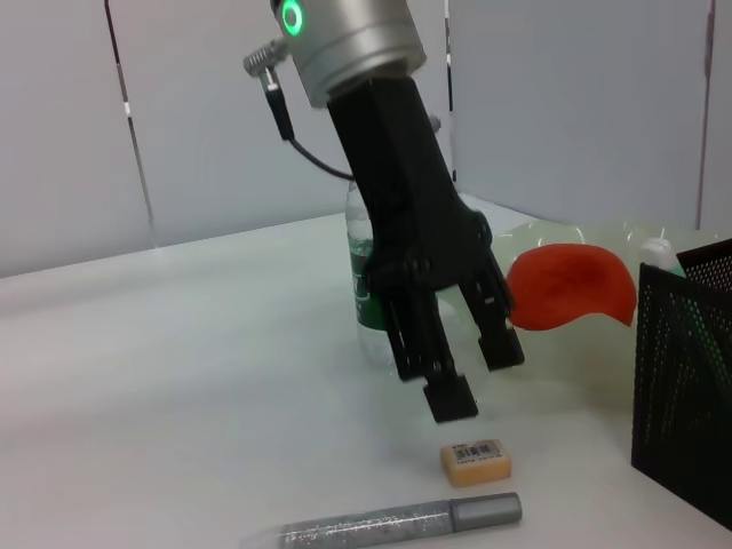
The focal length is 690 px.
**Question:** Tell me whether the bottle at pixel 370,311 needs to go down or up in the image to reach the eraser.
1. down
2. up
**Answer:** 1

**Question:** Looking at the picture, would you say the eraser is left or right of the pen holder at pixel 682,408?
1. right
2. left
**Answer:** 2

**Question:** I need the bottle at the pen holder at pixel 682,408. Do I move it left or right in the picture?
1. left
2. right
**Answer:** 2

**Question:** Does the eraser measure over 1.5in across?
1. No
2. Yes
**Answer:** 1

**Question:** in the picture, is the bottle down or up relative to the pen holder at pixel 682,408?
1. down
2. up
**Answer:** 2

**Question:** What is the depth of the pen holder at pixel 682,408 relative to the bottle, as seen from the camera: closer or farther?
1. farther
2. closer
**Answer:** 2

